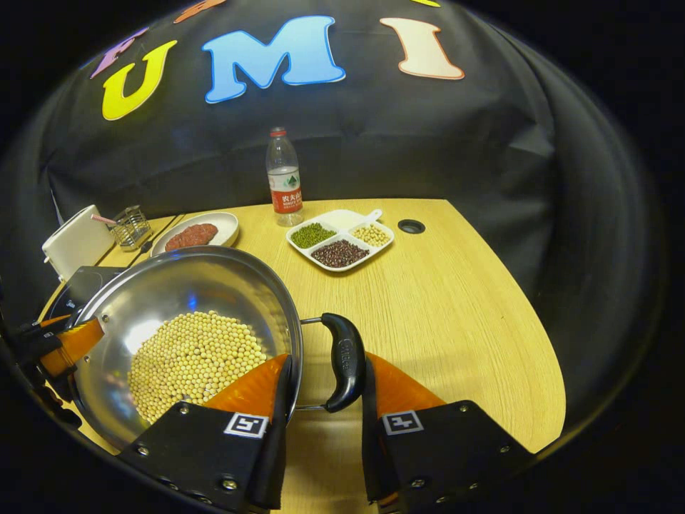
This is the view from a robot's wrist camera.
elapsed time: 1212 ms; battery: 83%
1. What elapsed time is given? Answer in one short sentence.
The elapsed time is 1212 ms.
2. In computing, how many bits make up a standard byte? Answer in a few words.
Eight bits
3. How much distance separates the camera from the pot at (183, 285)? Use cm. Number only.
21.9
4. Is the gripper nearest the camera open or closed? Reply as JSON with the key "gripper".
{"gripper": "open"}
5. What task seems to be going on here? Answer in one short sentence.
Grippers are reaching for the handles of a metal pan of yellow beans, seemingly to move it.
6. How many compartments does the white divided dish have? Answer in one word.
Four
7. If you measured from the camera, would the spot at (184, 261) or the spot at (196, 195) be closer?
spot at (184, 261)
